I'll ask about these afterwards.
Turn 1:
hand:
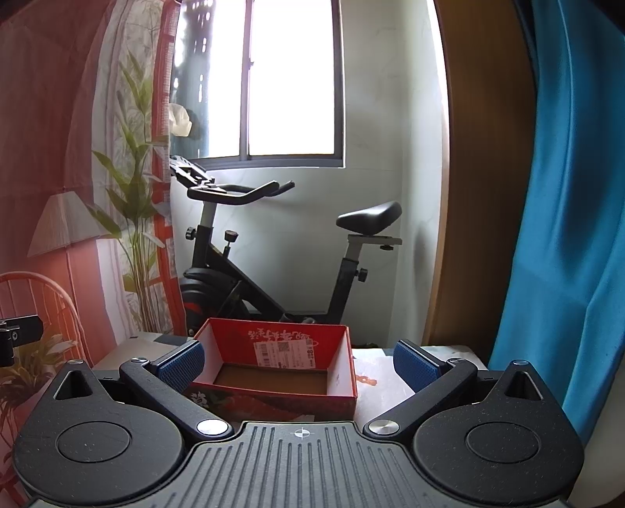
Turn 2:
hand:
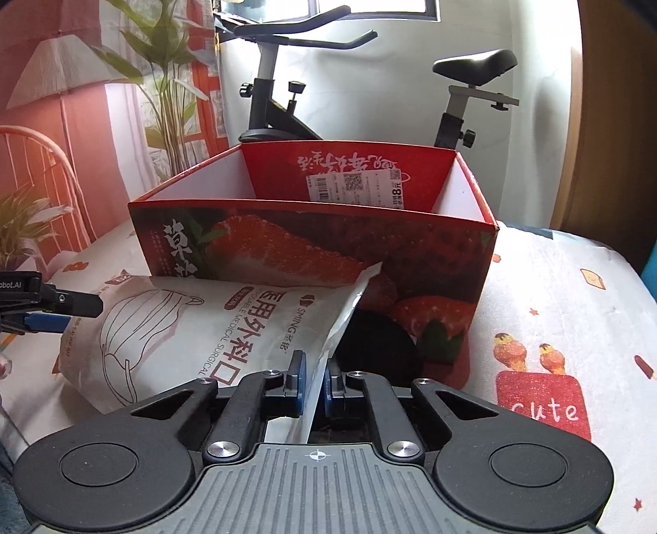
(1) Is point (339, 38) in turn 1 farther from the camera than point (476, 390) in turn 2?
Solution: yes
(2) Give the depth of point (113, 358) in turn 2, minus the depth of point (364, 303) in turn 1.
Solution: -1.238 meters
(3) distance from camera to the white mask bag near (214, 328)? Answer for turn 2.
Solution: 0.169 meters
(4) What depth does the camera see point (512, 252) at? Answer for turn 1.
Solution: 0.662 meters
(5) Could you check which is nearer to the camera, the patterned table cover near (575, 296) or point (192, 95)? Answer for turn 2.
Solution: the patterned table cover near (575, 296)
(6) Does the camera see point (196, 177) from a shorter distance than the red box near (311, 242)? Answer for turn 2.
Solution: no
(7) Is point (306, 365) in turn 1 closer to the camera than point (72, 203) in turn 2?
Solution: no
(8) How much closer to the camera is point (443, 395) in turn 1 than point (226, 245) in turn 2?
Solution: 0.160 meters
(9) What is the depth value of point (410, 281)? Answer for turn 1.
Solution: 1.086 meters
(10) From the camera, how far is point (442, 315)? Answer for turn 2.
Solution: 0.205 meters
